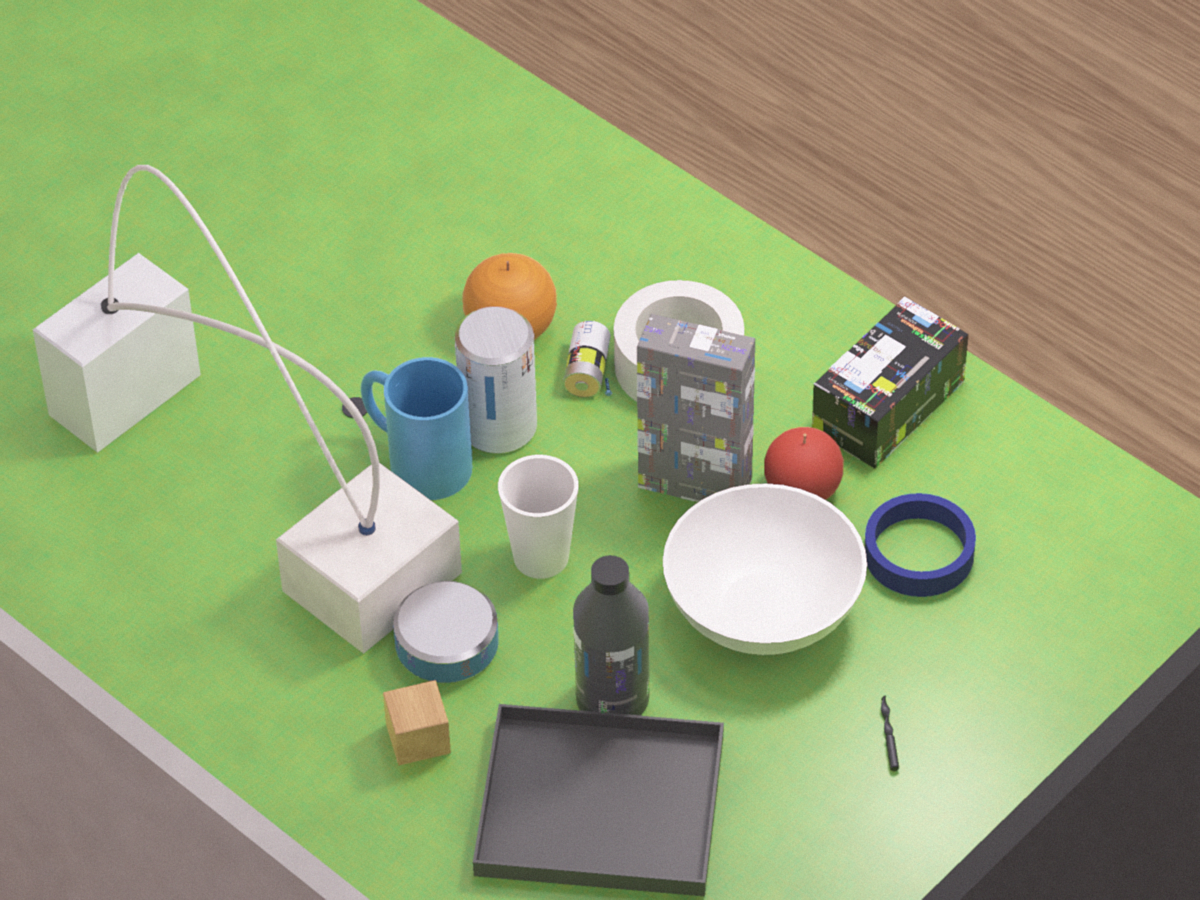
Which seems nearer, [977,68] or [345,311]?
[345,311]

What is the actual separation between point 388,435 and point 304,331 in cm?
19.8

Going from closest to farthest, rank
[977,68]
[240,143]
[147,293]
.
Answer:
[147,293], [240,143], [977,68]

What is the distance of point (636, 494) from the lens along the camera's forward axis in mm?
3232

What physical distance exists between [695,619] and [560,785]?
17.4cm

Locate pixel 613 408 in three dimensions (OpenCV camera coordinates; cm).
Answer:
(1.2, -3.6, 329.5)

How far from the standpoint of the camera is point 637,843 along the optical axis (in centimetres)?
299.6

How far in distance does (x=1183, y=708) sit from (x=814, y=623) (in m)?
0.439

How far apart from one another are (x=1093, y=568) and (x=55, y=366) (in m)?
0.891

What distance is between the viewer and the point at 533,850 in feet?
9.820

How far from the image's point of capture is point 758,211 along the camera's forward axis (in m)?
4.369

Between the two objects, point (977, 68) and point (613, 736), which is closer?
point (613, 736)

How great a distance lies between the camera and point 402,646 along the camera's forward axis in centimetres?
309.1

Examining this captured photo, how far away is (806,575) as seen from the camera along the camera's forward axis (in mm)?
3164

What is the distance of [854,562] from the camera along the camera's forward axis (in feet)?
10.257

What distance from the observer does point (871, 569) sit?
10.393ft

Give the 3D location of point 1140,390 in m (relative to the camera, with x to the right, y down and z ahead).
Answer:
(0.594, -0.065, 4.183)
